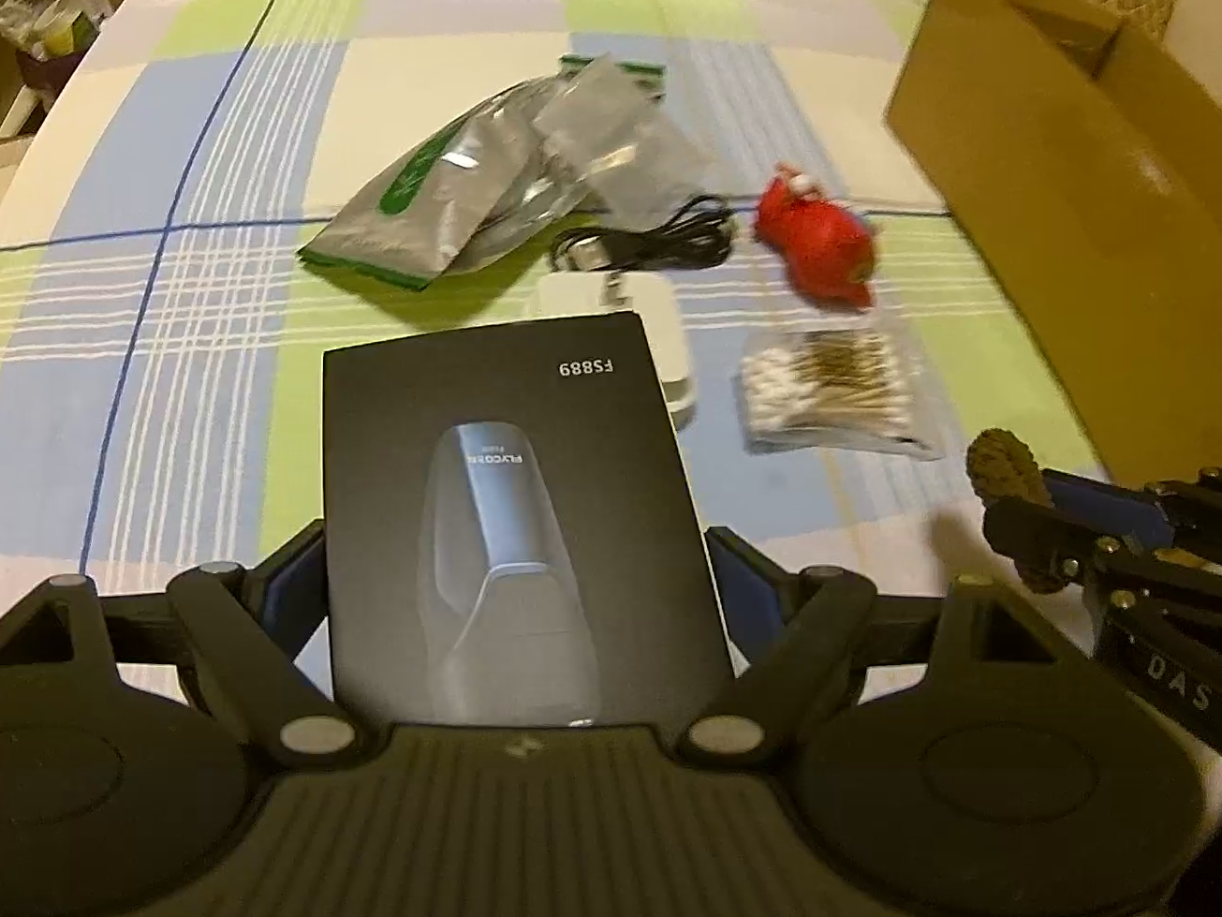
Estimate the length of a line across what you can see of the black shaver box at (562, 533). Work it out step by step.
Real size ≈ 7.4 cm
Endpoints: (327, 554), (697, 522)
Size in the image = √((697 − 327)² + (554 − 522)²) = 371 px
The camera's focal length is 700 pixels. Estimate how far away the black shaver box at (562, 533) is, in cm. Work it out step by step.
Depth = focal length × real size / size in the image = 700 × 7.4 / 371 = 14.0 cm
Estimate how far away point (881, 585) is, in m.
0.23
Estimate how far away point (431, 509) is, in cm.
13.7
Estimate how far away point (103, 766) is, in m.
0.05
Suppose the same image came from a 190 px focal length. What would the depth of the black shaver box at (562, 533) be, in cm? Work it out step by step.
Depth = focal length × real size / size in the image = 190 × 7.4 / 371 = 3.8 cm
